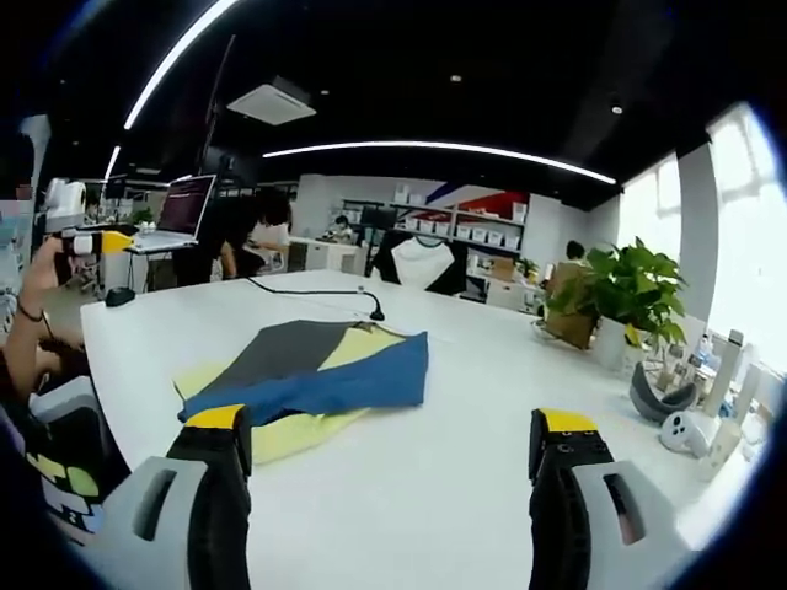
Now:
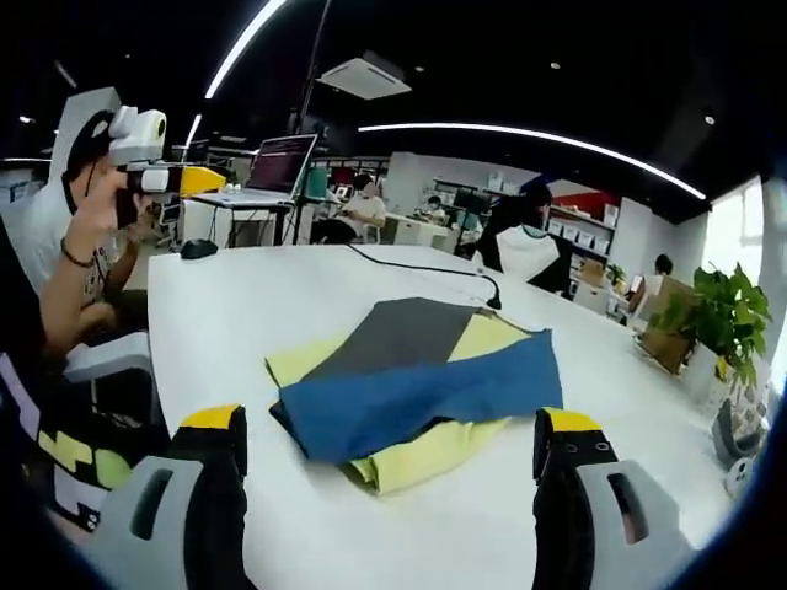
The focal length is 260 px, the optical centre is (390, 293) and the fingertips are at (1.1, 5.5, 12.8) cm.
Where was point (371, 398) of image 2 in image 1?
[249, 402]
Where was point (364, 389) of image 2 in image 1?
[244, 396]
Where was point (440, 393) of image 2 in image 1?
[298, 394]
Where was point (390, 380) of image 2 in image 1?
[264, 388]
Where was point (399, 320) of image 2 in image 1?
[280, 341]
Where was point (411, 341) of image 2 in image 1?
[287, 357]
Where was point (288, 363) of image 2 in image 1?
[190, 382]
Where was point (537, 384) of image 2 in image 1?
[403, 380]
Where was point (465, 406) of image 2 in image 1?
[319, 402]
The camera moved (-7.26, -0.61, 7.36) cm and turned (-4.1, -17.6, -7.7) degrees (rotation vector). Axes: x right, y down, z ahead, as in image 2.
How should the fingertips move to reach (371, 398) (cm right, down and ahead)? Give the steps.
Same point in image 1: (249, 402)
Lens distortion: too large to triangulate
Depth by eye ≈ 20.1 cm
Right of the camera ≈ -1.5 cm
Down from the camera ≈ 8.6 cm
Offset = (right, down, depth) - fingertips = (-1.5, 8.6, 20.1) - (1.1, 5.5, 12.8) = (-2.6, 3.1, 7.3) cm
Between the fingers? no
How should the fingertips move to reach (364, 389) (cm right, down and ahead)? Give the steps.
Same point in image 1: (244, 396)
Lens distortion: too large to triangulate
Depth by eye ≈ 21.4 cm
Right of the camera ≈ -2.2 cm
Down from the camera ≈ 8.3 cm
Offset = (right, down, depth) - fingertips = (-2.2, 8.3, 21.4) - (1.1, 5.5, 12.8) = (-3.3, 2.8, 8.6) cm
Between the fingers? no
